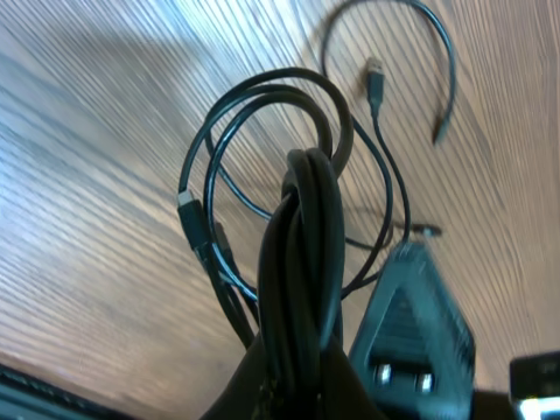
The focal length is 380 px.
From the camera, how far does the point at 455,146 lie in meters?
0.387

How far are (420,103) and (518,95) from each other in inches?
5.00

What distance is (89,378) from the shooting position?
14.38 inches

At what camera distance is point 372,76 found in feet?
1.035

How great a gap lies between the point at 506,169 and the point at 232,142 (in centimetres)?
33.0

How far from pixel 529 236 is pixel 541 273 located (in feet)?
0.355

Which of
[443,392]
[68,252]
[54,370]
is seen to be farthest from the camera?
[54,370]

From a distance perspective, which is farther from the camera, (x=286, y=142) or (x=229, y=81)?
(x=286, y=142)

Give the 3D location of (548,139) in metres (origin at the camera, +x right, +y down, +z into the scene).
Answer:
(0.322, -0.085, 0.431)

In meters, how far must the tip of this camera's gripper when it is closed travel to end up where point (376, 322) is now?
0.115

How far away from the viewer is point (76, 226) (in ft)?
0.970

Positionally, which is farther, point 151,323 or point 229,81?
point 151,323

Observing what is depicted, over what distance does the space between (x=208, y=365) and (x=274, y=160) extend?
9.32 inches

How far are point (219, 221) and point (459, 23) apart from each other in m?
0.272

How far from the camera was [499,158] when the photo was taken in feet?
1.369

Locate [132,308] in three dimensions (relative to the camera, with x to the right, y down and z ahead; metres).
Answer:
(-0.131, 0.088, 0.346)

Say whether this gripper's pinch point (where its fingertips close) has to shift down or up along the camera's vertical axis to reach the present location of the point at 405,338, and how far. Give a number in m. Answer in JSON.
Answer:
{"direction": "down", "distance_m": 0.033}

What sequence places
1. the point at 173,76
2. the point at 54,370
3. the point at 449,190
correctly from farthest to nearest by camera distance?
1. the point at 449,190
2. the point at 54,370
3. the point at 173,76

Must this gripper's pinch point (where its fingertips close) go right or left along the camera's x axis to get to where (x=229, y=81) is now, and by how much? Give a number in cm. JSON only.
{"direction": "left", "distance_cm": 4.2}

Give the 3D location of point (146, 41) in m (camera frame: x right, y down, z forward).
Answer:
(-0.087, -0.111, 0.254)

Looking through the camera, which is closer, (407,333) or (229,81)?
(407,333)

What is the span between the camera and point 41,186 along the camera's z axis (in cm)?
27.4

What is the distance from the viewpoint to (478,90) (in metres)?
0.363

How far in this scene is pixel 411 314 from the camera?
0.191 meters

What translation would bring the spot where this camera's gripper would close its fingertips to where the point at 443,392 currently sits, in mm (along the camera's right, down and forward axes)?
(78, 59, 91)

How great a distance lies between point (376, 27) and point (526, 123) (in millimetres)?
231

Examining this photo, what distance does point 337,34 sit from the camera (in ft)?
0.959
